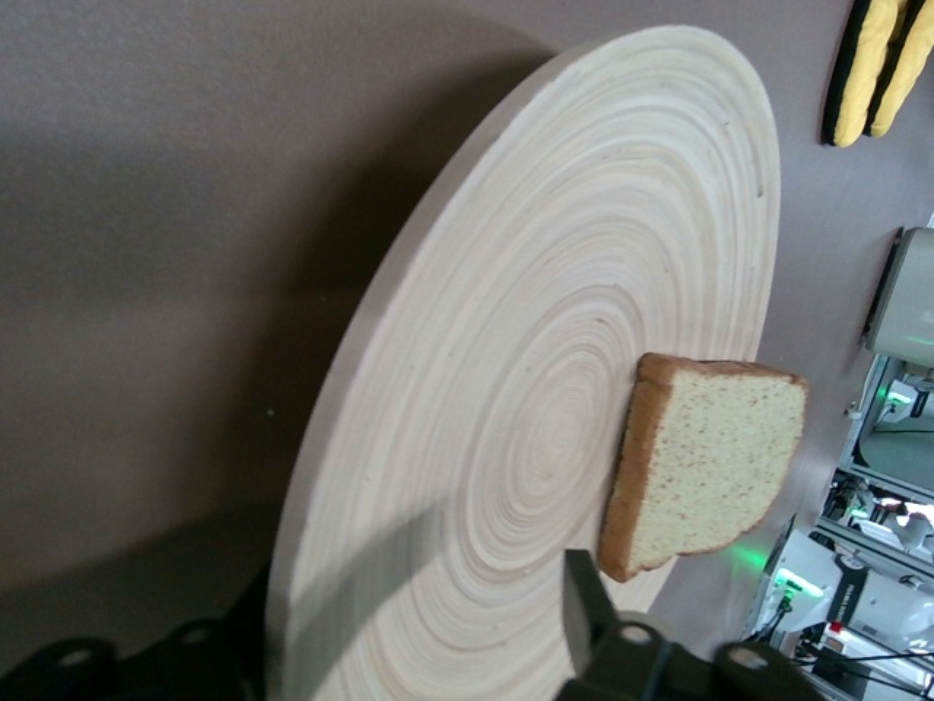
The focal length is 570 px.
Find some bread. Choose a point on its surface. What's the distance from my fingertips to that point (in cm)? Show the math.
Where the fingertips would meet: pixel (436, 570), depth ≈ 16.4 cm
Bread: pixel (715, 427), depth ≈ 28.5 cm
Ahead = object depth - fingertip depth = 28.5 - 16.4 = 12.1 cm
Right of the fingertips ≈ 13.4 cm
Down from the fingertips ≈ -2.7 cm
Distance = sqrt(ahead^2 + right^2 + down^2) = sqrt(12.1^2 + 13.4^2 + (-2.7)^2) = 18.3 cm
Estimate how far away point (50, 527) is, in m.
0.109
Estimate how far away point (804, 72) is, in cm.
37.3
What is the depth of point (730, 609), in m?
0.887
